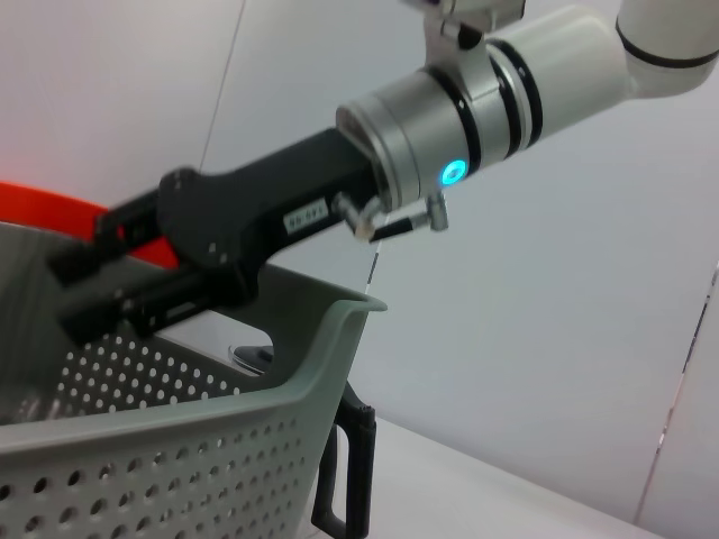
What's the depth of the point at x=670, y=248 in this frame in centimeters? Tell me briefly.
Estimated at 77.3 centimetres.

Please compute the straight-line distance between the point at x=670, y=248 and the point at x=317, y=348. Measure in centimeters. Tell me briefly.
They're about 62.4 centimetres apart.

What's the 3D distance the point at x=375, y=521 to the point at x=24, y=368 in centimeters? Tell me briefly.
Roughly 30.1 centimetres.

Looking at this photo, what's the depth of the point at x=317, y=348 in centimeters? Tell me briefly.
Around 27.4 centimetres.

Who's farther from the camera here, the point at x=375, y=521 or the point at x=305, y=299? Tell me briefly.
the point at x=375, y=521

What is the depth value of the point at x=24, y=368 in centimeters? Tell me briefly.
I'd say 42.8 centimetres.

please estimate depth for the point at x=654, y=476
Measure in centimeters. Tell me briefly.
76.7 centimetres.

